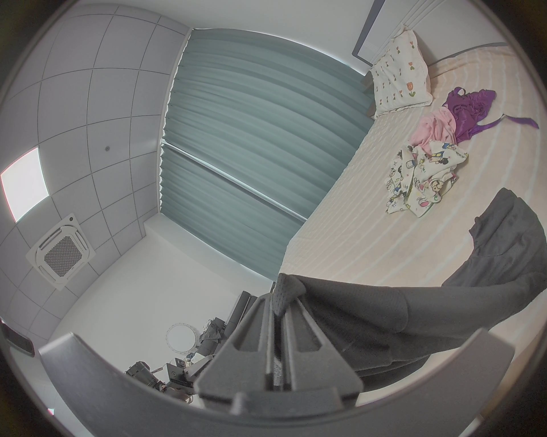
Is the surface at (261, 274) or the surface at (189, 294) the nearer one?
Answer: surface at (189, 294)
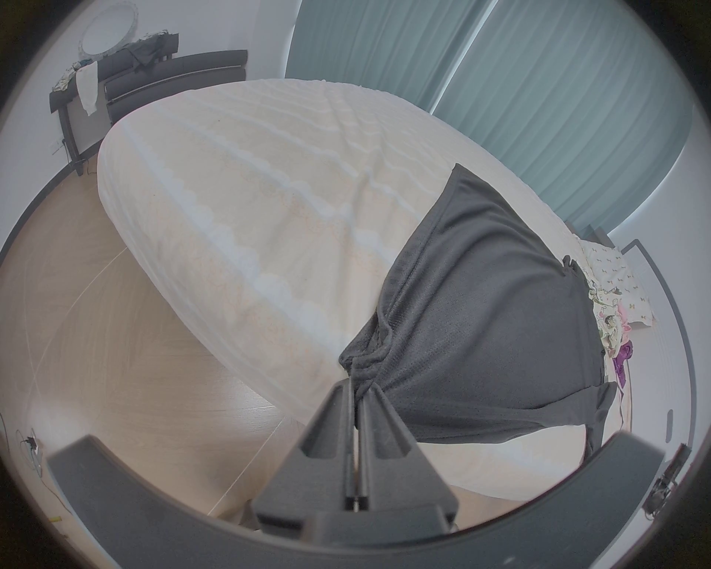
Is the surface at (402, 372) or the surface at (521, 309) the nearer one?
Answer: surface at (402, 372)
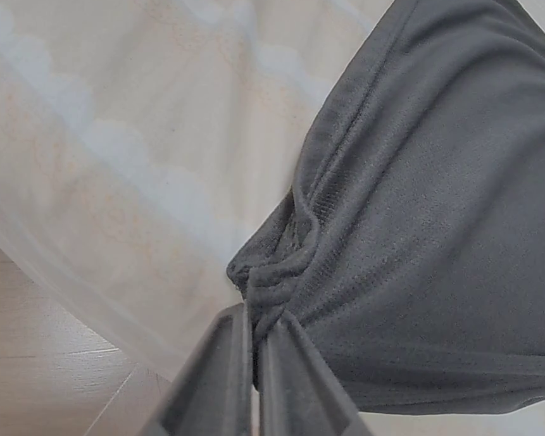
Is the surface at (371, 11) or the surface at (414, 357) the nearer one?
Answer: surface at (414, 357)
